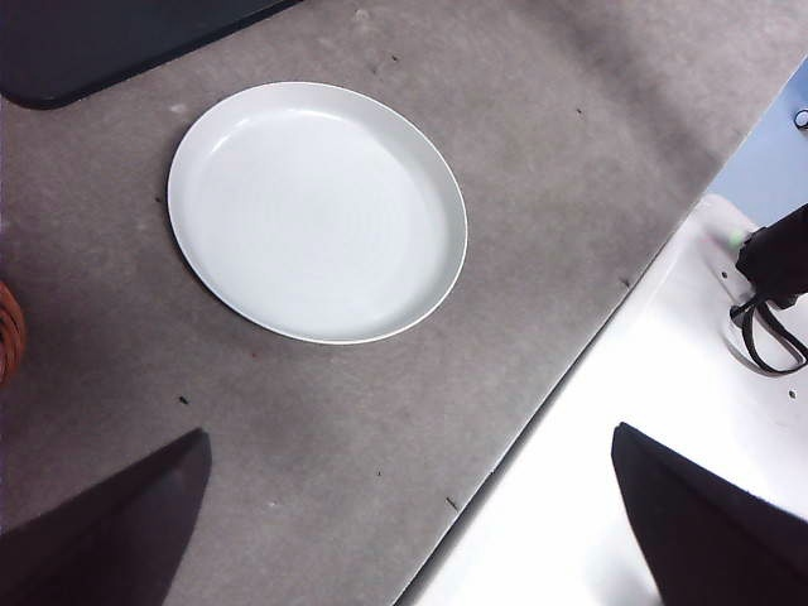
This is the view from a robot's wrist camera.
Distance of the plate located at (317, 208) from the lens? About 37.1 cm.
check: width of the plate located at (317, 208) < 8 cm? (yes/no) No.
